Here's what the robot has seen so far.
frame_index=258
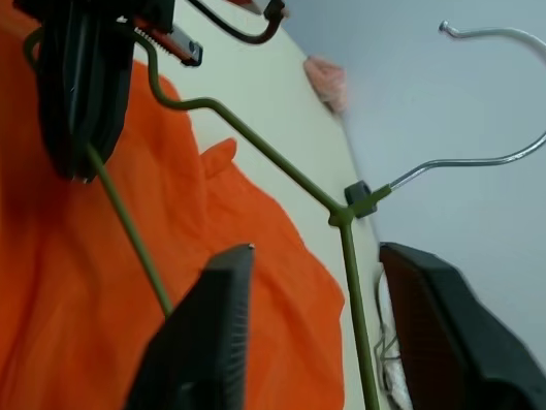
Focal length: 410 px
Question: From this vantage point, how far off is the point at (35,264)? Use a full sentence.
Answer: Looking through the camera, the point at (35,264) is about 187 millimeters away.

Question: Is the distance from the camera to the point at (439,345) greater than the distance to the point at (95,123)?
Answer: no

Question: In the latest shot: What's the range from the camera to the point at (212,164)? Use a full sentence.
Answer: The depth of the point at (212,164) is 363 millimeters.

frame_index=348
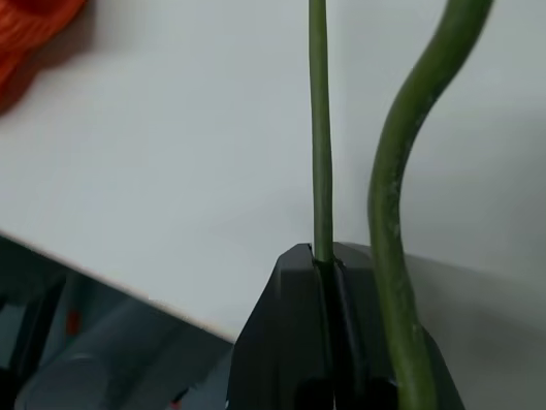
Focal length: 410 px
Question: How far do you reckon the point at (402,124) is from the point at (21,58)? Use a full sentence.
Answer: The segment joining the point at (402,124) and the point at (21,58) has a length of 154 millimeters.

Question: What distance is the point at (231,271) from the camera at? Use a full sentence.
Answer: The distance from the camera to the point at (231,271) is 117 millimeters.

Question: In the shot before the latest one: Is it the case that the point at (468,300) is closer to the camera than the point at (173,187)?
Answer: yes

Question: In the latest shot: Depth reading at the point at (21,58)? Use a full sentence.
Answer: The camera's distance to the point at (21,58) comes out to 153 millimeters.

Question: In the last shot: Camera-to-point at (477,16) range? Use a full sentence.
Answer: Along the camera's viewing axis, the point at (477,16) is 55 millimeters out.

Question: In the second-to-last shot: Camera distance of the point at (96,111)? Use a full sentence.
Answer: Seen from the camera, the point at (96,111) lies at a depth of 167 millimeters.

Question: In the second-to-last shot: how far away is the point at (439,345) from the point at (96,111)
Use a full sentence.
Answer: Taking depth into account, the point at (96,111) and the point at (439,345) are 154 millimeters apart.

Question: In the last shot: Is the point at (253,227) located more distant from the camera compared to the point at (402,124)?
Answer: yes

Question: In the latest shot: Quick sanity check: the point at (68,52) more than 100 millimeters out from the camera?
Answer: yes

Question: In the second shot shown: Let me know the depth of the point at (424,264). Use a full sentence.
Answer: The camera is separated from the point at (424,264) by 98 millimeters.

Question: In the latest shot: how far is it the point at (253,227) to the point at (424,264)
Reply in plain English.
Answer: Straight-line distance, the point at (253,227) to the point at (424,264): 47 millimeters.

